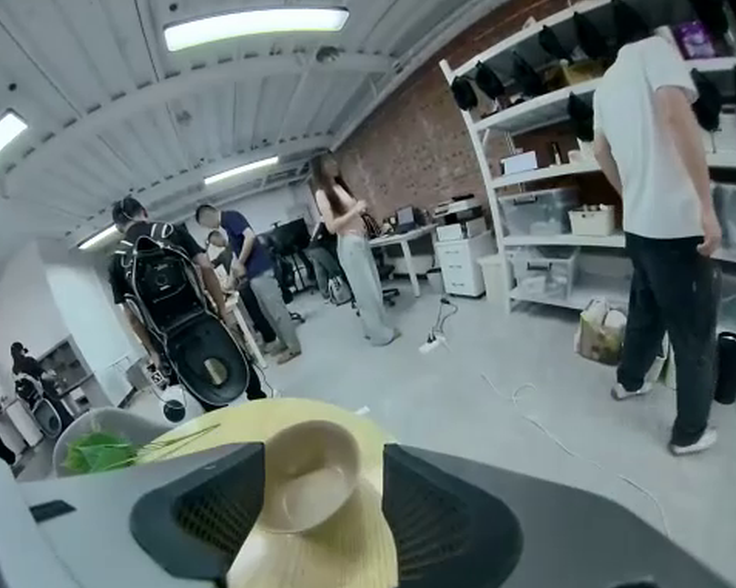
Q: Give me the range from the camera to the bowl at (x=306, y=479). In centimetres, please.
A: Estimated at 19.5 centimetres.
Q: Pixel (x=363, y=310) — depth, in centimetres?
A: Somewhere near 193.3 centimetres.
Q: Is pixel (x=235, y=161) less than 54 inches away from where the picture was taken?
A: Nope
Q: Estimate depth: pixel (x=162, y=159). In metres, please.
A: Around 2.316 metres.
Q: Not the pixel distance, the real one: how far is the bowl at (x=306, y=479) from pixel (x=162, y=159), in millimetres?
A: 4044 millimetres or so.
